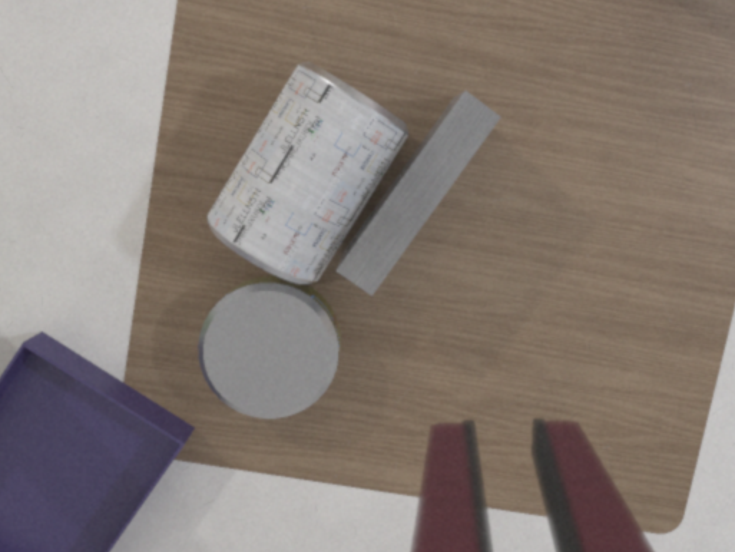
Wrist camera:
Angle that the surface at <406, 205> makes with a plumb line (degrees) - 90°
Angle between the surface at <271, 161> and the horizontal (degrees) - 31°
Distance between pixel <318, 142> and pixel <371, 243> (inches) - 2.4 in
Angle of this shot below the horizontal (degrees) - 80°
